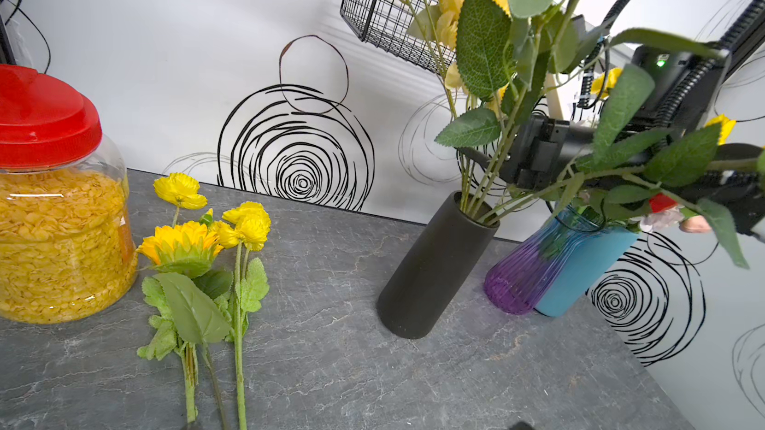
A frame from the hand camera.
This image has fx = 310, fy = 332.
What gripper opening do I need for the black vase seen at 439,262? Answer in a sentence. For the black vase seen at 439,262, the width is 7.9 centimetres.
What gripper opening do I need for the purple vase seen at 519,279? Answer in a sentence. For the purple vase seen at 519,279, the width is 8.4 centimetres.
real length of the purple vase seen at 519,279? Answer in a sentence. Judging from the image, the purple vase seen at 519,279 is about 21.2 centimetres long.
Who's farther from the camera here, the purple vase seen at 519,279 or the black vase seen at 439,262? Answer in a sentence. Of the purple vase seen at 519,279 and the black vase seen at 439,262, the one with the larger depth is the purple vase.
